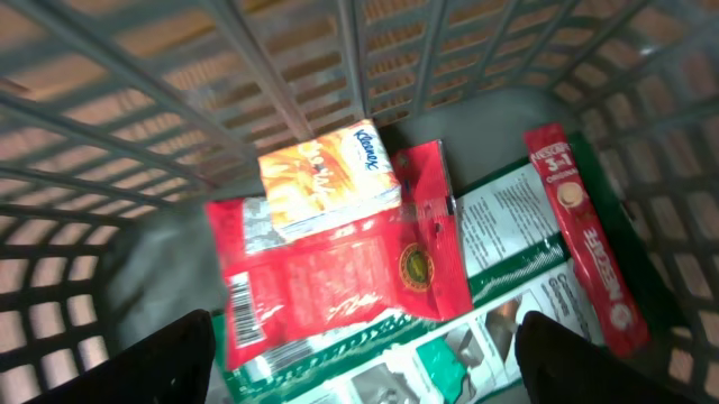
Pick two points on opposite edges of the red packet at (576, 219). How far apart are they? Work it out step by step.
Real span ≈ 15.7 cm
Endpoints: (538, 129), (632, 350)
Span in the image = √((632 - 538)² + (350 - 129)²) = 240 px
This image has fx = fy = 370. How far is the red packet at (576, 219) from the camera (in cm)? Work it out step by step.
Depth = focal length × real span / span in the image = 370 × 15.7 / 240 = 24.2 cm
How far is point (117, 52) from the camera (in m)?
0.104
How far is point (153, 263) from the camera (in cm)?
26.2
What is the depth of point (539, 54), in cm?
21.3
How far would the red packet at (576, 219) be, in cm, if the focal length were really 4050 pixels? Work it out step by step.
Depth = focal length × real span / span in the image = 4050 × 15.7 / 240 = 264.9 cm
